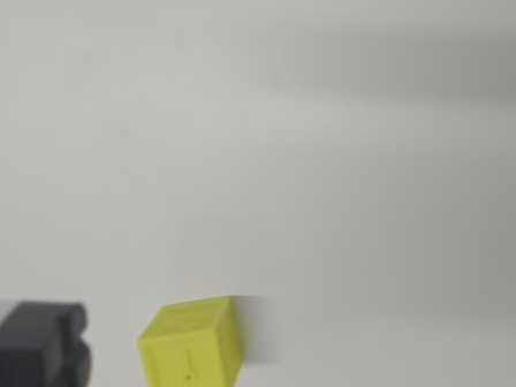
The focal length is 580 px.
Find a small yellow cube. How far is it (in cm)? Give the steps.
Pixel: (189, 344)
Opposite edges: (143, 361), (239, 346)
Size in pixels = √((239 - 143)² + (361 - 346)²) = 97 px
True size ≈ 6.9 cm
Depth = focal length · true size / size in pixels = 580 · 6.9 / 97 = 41.3 cm
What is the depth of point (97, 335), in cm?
44.7
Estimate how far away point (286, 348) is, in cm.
44.7
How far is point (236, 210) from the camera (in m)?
0.43
